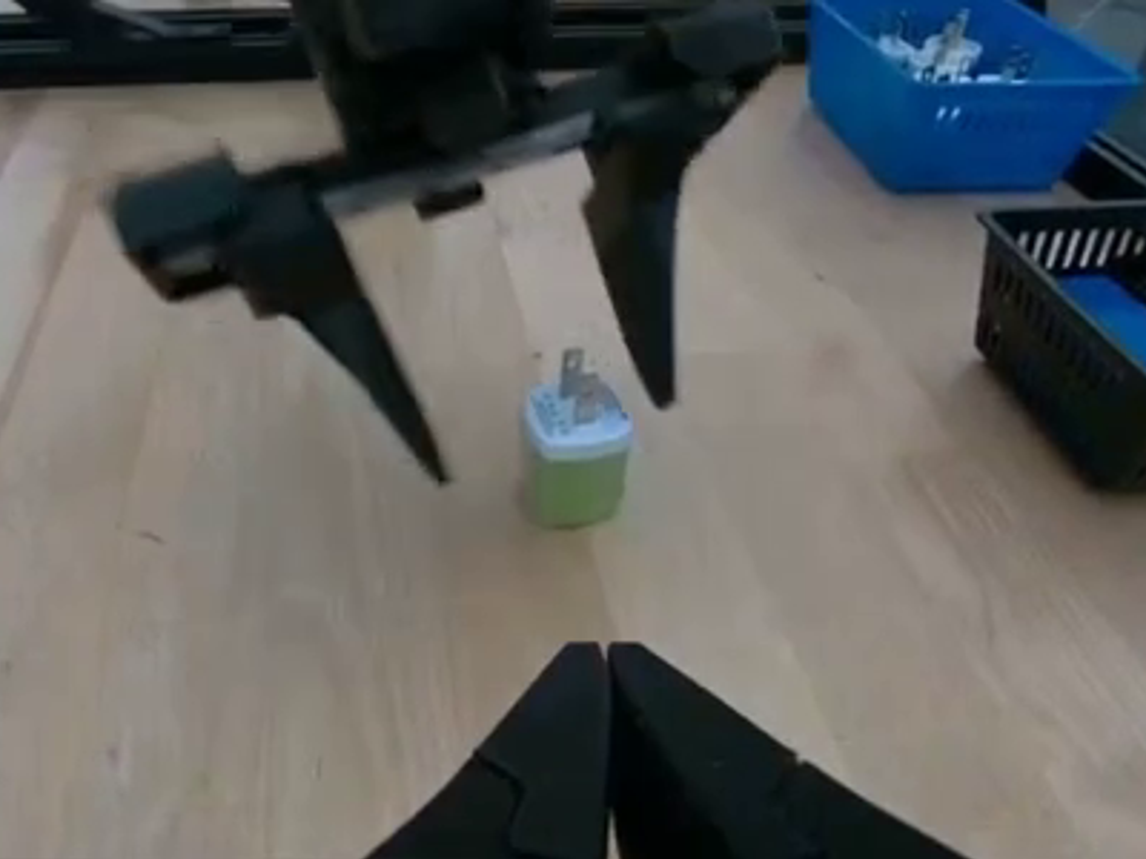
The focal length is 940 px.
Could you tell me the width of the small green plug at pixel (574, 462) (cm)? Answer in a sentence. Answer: The breadth of the small green plug at pixel (574, 462) is about 3.2 cm.
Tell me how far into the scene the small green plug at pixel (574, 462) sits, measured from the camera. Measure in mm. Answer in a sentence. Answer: The small green plug at pixel (574, 462) lies at roughly 272 mm from the camera.
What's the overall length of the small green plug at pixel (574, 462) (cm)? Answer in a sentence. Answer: The physical length of the small green plug at pixel (574, 462) comes to roughly 5.4 cm.
